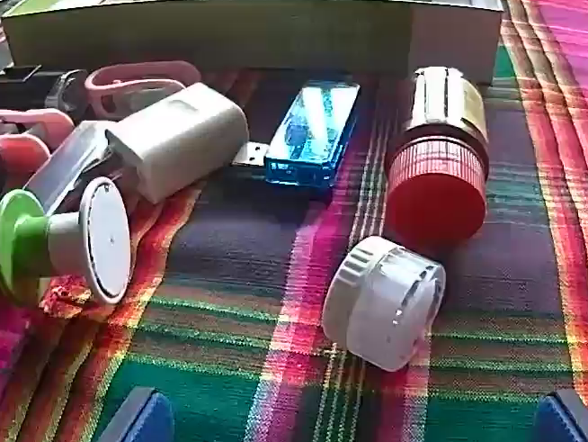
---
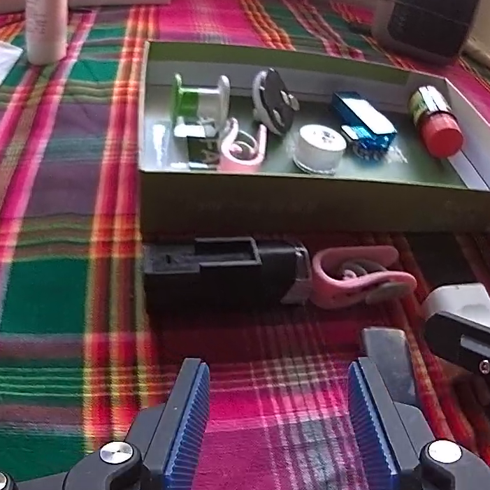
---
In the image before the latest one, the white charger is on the left.
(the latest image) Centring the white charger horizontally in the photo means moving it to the left.
